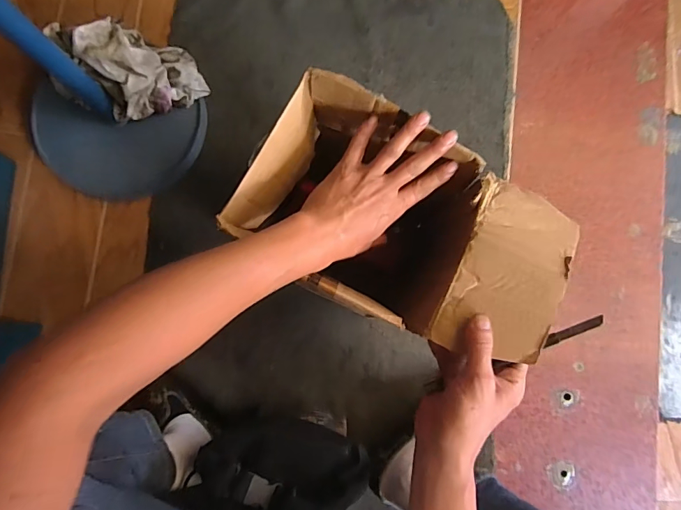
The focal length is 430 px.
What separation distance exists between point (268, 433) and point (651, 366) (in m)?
0.717

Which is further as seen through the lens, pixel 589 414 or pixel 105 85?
pixel 589 414

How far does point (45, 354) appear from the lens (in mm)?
243

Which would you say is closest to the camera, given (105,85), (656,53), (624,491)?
(105,85)

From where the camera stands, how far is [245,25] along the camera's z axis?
836 mm

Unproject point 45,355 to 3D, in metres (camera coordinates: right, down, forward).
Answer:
(-0.167, 0.057, 0.242)

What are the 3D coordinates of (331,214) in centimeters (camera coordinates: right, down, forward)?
(-0.9, -4.0, 42.0)

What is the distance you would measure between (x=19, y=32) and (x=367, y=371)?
2.324 ft

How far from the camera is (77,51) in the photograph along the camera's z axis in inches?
25.97

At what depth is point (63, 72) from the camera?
0.623 meters

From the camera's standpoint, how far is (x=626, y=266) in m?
0.827

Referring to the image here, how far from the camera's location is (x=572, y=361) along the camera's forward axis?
0.805 meters

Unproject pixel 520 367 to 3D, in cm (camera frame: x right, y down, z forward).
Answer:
(17.2, 10.8, 41.1)

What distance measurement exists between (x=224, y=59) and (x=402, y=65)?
34.7cm

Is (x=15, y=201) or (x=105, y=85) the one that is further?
(x=15, y=201)

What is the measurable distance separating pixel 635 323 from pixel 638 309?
27mm

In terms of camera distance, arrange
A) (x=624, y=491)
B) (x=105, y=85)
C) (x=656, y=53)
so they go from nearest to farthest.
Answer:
(x=105, y=85), (x=624, y=491), (x=656, y=53)

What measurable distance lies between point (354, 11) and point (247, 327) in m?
0.642

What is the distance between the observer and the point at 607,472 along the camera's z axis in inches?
30.92

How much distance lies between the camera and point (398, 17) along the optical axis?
0.854m

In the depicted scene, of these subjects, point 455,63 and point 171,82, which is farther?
point 455,63

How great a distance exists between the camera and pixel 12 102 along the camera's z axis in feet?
2.662

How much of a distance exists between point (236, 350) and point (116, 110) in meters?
0.458
